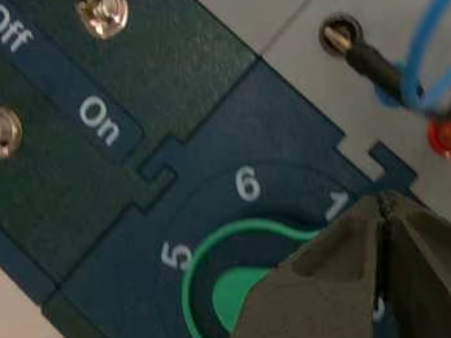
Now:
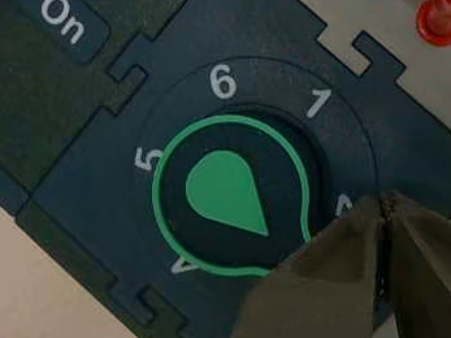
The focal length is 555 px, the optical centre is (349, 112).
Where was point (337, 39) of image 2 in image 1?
[354, 148]
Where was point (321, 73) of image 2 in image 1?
[339, 178]
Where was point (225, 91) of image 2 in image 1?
[250, 193]
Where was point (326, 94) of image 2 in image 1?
[344, 198]
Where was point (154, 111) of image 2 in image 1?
[181, 209]
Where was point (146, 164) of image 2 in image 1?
[172, 260]
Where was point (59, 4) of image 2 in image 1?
[96, 107]
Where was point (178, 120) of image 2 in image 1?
[204, 218]
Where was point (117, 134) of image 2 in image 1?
[145, 230]
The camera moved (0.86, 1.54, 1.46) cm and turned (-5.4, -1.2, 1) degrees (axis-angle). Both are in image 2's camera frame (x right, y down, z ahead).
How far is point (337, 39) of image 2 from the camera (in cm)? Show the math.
Match in image 1: (354, 148)
Lens distortion: small
With the camera's turn undone = (354, 148) rotated by (5.4, 1.2, -1) degrees = (366, 95)
Parallax in y = 95 - 39 = 56 px
Pixels from centre = 95 - 112 = -17 px
Depth = (focal length * move down - pixels from centre * move ahead) / parallax = (555 * 1.54 - (-17) * 1.46) / 56 = (854.7 - (-24.82)) / 56 = 879.52 / 56 = 15.7 cm
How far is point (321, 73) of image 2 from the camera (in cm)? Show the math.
Match in image 1: (339, 178)
Lens distortion: small
With the camera's turn undone = (339, 178) rotated by (5.4, 1.2, -1) degrees = (351, 125)
Parallax in y = 125 - 73 = 52 px
Pixels from centre = 125 - 112 = 13 px
Depth = (focal length * move down - pixels from centre * move ahead) / parallax = (555 * 1.54 - 13 * 1.46) / 52 = (854.7 - 18.98) / 52 = 835.72 / 52 = 16.1 cm
